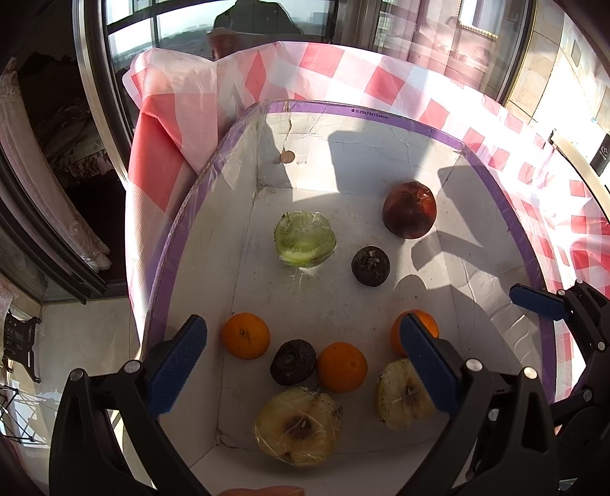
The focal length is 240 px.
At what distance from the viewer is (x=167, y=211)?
0.11 metres

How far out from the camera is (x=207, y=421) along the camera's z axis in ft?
0.43

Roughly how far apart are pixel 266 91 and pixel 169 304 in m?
0.28

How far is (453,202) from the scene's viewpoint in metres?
0.24

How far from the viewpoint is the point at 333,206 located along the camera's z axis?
0.922 feet

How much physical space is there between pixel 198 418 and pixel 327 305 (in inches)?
5.88

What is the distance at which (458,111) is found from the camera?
30.8cm

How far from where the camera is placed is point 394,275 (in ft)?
0.78

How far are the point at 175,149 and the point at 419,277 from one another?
253mm

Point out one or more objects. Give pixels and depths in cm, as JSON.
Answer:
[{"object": "white box", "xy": [381, 160], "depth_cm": 25.2}, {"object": "small dark fruit", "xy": [293, 363], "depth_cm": 15.8}, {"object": "red apple", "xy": [409, 214], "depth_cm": 23.2}]

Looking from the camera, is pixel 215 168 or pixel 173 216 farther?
pixel 215 168

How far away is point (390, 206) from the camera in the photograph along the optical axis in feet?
0.80

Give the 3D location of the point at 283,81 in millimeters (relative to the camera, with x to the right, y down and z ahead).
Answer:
(-29, -240, 270)

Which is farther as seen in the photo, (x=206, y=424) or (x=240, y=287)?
(x=240, y=287)

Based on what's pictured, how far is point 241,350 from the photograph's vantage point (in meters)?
0.16

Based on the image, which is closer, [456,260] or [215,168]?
[215,168]

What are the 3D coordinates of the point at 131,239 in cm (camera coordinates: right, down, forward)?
(-8.3, -0.6, 9.1)

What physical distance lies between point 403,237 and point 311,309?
13.4cm
